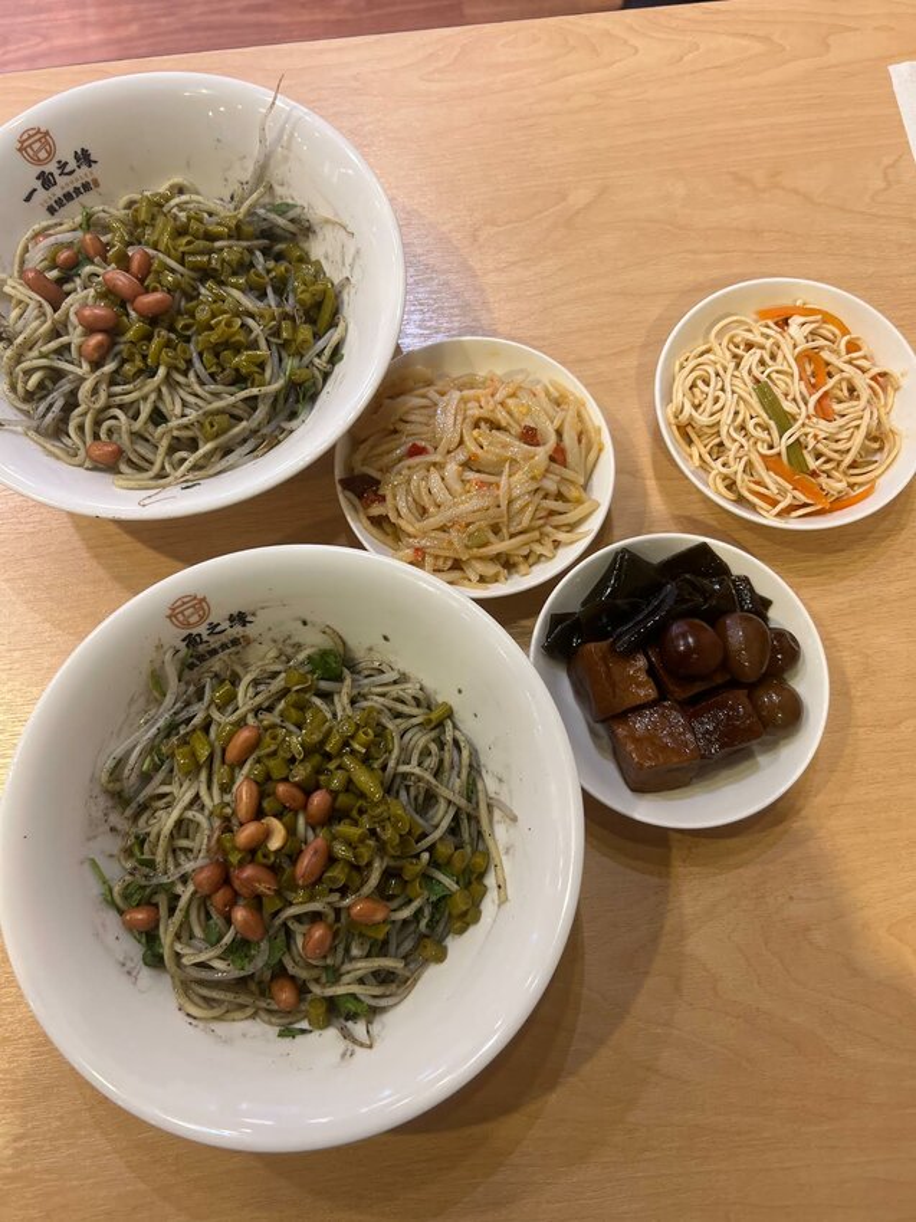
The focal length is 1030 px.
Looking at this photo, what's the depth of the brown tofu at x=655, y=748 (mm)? Looks like 380 millimetres.
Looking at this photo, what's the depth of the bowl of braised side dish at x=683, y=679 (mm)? Looks like 397 millimetres.
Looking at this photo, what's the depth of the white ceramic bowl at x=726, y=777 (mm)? Looks like 405 millimetres.
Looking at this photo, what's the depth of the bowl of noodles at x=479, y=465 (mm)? Looks like 444 millimetres.
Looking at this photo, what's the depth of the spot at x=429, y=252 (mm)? Looks like 499 millimetres.
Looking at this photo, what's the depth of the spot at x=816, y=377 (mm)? Looks like 475 millimetres.
